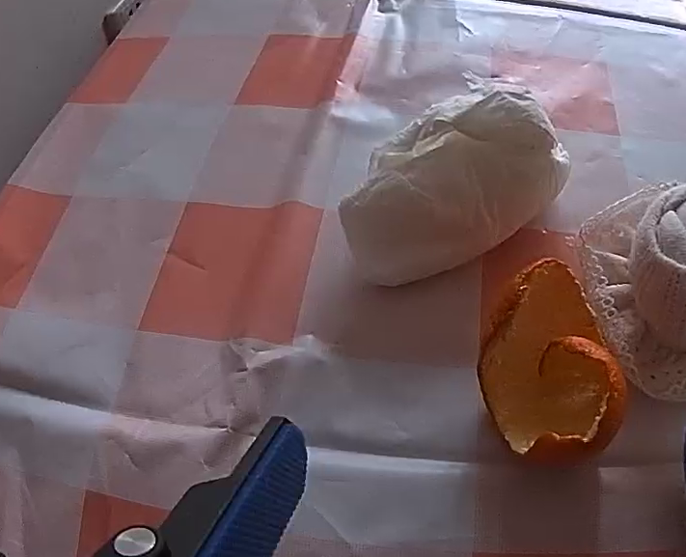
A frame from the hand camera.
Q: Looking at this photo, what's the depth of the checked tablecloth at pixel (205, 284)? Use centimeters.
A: 19.8
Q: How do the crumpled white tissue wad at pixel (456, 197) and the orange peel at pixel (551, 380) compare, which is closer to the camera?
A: orange peel
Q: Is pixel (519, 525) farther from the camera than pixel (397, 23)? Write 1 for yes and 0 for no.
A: 0
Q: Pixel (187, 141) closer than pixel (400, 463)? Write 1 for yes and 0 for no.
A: 0
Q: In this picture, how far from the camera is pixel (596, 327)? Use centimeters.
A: 16.0
